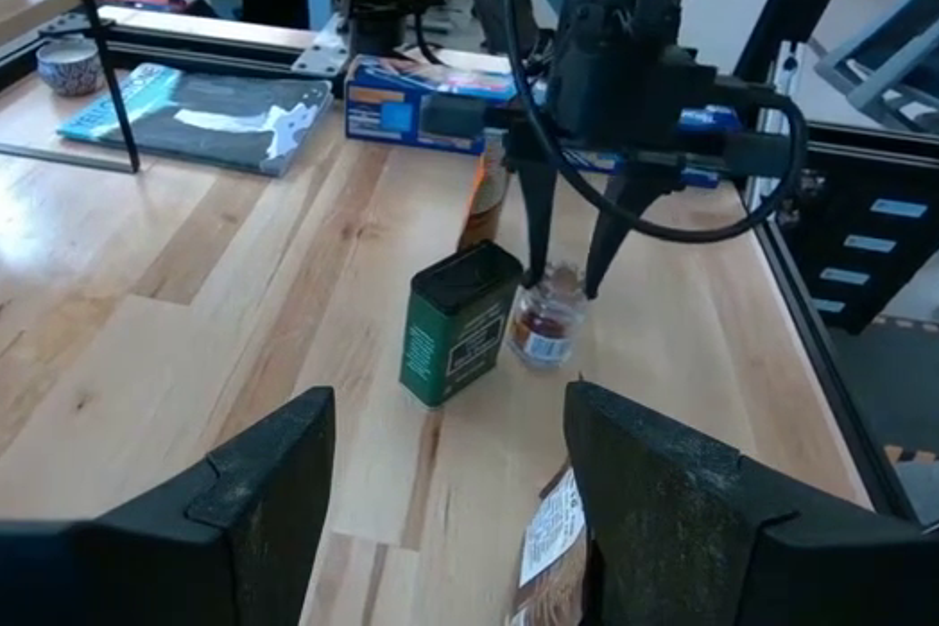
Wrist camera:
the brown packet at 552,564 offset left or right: 4 centimetres right
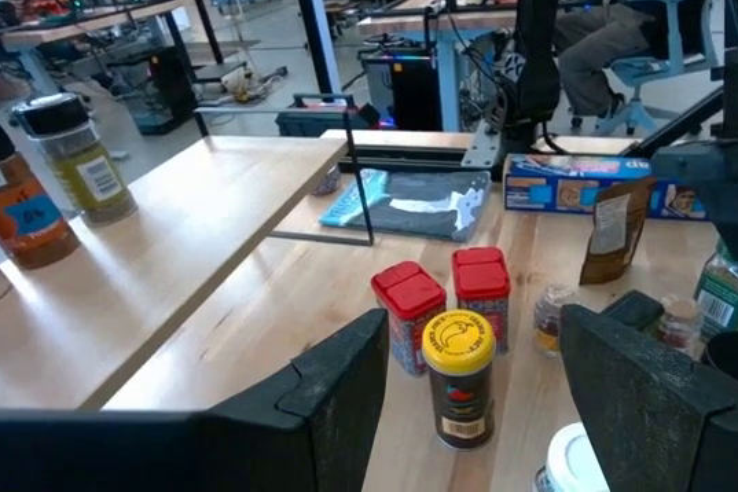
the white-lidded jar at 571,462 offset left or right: 6 centimetres right
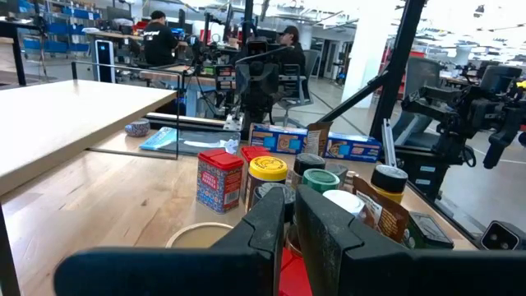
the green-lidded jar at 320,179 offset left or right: 6 centimetres right
